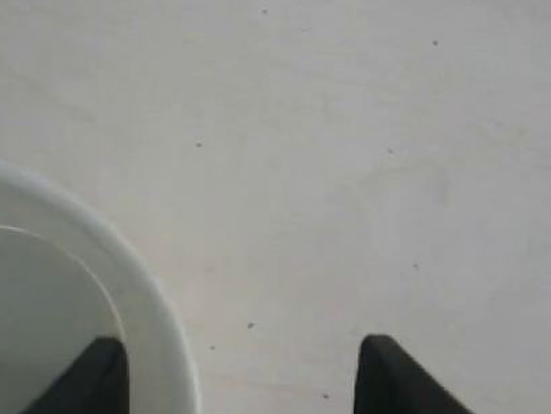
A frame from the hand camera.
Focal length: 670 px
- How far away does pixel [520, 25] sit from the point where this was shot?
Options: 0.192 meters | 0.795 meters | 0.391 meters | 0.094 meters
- 0.192 meters
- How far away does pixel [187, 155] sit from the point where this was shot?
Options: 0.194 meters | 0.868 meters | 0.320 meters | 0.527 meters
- 0.194 meters
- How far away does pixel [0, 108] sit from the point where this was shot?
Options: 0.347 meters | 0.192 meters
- 0.192 meters
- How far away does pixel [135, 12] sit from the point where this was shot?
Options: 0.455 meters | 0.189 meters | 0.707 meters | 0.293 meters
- 0.189 meters
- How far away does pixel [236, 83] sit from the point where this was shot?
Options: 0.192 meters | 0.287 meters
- 0.192 meters
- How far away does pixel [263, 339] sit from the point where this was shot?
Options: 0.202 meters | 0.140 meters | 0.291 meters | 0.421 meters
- 0.202 meters
